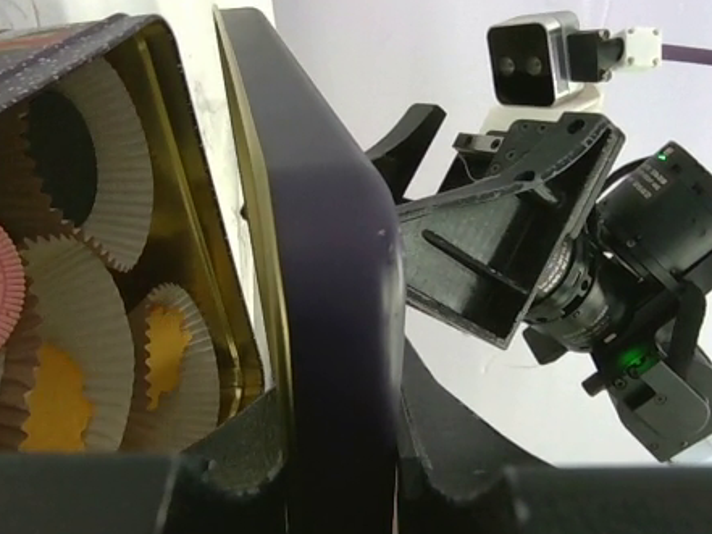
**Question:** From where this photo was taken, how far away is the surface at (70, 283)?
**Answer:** It's about 191mm away.

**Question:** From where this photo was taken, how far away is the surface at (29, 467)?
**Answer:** It's about 34mm away.

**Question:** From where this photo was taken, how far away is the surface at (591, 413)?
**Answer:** It's about 768mm away.

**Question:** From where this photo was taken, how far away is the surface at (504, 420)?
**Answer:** It's about 782mm away.

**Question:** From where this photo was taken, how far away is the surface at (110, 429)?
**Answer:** It's about 205mm away.

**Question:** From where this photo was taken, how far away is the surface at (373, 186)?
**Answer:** It's about 75mm away.

